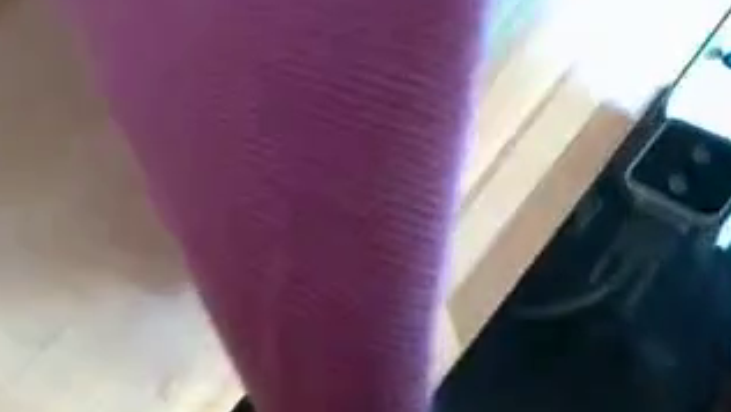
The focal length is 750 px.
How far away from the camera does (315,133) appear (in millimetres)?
75

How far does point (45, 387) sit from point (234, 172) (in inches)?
3.67

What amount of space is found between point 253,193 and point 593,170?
30.1 cm

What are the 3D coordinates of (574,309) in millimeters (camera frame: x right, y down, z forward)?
(94, 48, 356)

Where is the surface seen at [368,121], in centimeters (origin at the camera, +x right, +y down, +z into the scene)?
(0.0, -0.8, 7.4)

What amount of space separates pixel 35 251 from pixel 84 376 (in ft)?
0.12

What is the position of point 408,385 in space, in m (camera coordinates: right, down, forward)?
(0.004, 0.017, 0.071)

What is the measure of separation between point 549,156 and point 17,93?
22.7 centimetres

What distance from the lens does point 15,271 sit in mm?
128

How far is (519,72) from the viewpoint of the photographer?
25.3 centimetres

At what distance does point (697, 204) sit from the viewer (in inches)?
13.73

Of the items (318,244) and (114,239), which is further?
(114,239)

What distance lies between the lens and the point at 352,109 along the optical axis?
7.4 centimetres

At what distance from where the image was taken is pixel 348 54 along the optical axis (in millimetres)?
75

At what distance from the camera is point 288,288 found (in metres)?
0.07

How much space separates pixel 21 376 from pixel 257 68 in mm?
96

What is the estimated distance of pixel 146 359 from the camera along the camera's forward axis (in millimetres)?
166

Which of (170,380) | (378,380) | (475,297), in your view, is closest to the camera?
(378,380)

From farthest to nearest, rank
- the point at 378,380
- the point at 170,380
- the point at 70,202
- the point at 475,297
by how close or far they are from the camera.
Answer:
the point at 475,297 → the point at 170,380 → the point at 70,202 → the point at 378,380

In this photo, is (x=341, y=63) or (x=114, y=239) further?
(x=114, y=239)

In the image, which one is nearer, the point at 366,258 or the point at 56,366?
the point at 366,258

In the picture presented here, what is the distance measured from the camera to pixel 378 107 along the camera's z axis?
7.4 cm
